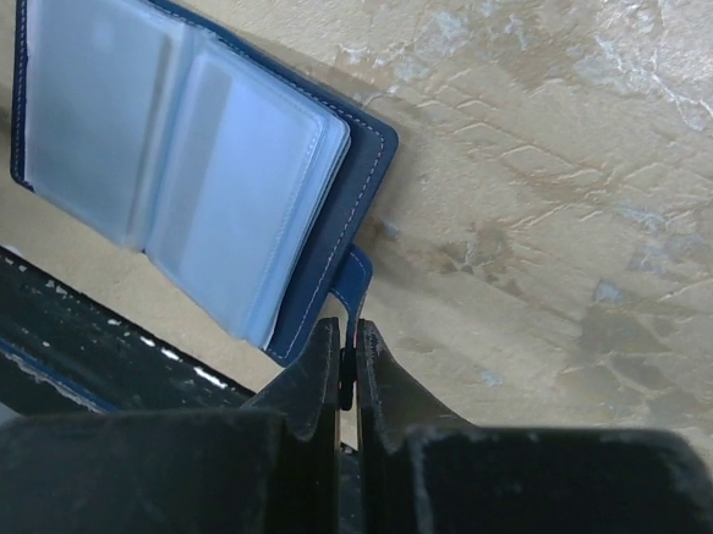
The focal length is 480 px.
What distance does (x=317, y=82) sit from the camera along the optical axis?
0.161 meters

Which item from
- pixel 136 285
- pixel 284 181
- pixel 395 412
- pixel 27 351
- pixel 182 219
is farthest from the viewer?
pixel 27 351

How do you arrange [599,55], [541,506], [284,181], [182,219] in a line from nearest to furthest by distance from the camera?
[541,506] < [599,55] < [284,181] < [182,219]

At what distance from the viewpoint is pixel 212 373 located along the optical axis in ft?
0.763

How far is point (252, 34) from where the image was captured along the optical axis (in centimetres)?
16.2

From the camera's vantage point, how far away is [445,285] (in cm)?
17.6

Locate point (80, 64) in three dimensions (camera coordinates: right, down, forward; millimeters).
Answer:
(-103, -76, 178)

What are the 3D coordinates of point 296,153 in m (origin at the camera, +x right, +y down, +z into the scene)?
(-0.019, -0.036, 0.154)

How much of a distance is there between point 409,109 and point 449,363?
0.097 meters

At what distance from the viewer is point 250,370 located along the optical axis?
8.86 inches

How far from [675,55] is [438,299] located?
0.102m

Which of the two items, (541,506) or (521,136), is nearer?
(541,506)

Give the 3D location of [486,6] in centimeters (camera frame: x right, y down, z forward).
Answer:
(3.7, -7.5, 13.8)

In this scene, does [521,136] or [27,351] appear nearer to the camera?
[521,136]

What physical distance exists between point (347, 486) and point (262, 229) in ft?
0.452

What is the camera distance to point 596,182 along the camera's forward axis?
146mm

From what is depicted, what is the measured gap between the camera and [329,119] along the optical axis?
14.7 centimetres

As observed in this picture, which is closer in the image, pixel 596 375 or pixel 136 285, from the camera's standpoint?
pixel 596 375

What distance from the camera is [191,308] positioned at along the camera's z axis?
221 millimetres

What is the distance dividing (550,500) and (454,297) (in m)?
0.149

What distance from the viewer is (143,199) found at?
7.53 inches

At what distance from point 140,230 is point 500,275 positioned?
0.474 ft

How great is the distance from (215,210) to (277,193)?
3.0cm
